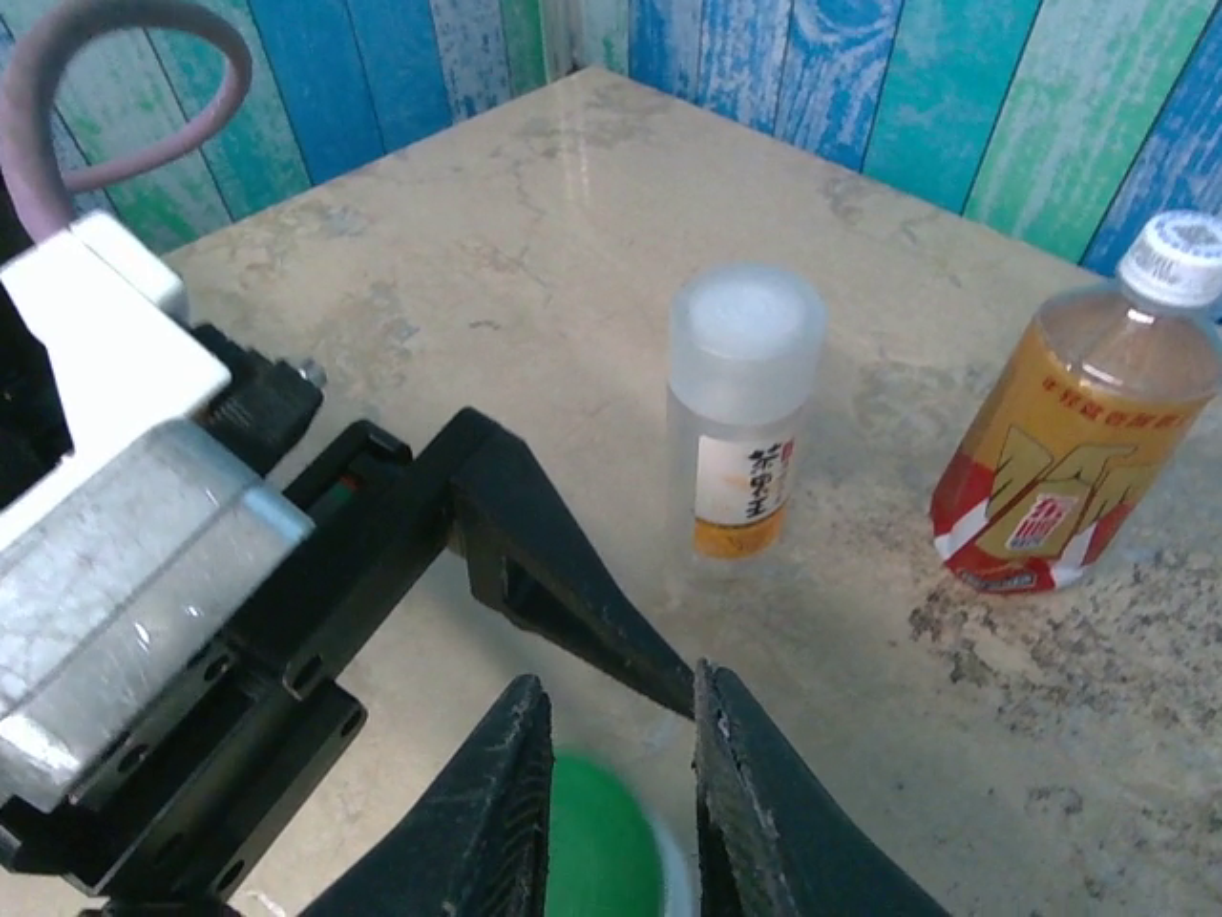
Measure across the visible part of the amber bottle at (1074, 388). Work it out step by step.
Real size ~ 6.9 cm
Opposite edges: (1016, 347), (1169, 457)
Apparent size = sqrt((1169 - 1016)**2 + (457 - 347)**2) = 188 px
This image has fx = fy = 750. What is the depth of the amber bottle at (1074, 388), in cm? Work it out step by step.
Distance = focal length * real size / apparent size = 750 * 6.9 / 188 = 27.5 cm
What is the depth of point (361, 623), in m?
0.15
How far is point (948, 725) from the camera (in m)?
0.32
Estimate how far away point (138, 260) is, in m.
0.10
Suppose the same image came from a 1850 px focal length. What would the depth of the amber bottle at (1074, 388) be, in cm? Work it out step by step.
Distance = focal length * real size / apparent size = 1850 * 6.9 / 188 = 67.9 cm
